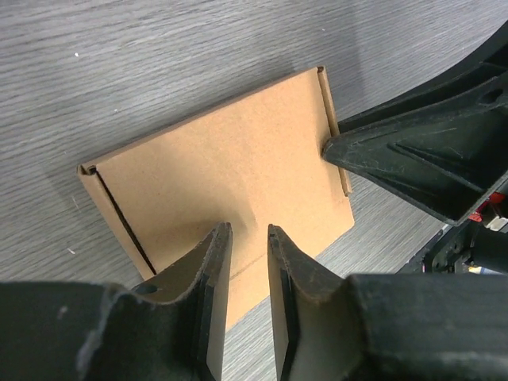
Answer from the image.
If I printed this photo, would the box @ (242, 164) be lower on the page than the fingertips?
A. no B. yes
A.
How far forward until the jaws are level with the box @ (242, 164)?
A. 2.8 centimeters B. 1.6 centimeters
A.
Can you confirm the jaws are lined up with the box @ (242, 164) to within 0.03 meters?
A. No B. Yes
B.
